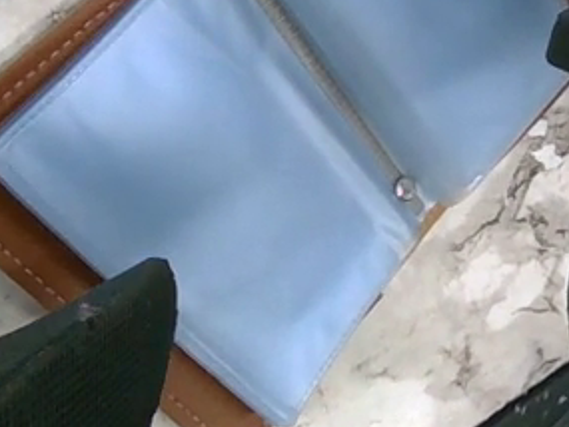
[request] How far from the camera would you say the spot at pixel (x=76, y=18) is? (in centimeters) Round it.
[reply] The spot at pixel (x=76, y=18) sits about 18 centimeters away.
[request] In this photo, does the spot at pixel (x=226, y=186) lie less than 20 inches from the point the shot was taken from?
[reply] yes
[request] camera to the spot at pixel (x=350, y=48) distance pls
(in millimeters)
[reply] Looks like 206 millimeters.
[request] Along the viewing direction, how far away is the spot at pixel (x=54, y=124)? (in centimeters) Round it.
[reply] It's roughly 17 centimeters from the lens.
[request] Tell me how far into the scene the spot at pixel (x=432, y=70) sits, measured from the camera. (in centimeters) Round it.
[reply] It's about 22 centimeters away.
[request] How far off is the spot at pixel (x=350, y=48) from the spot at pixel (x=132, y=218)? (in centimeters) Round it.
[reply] Close to 6 centimeters.
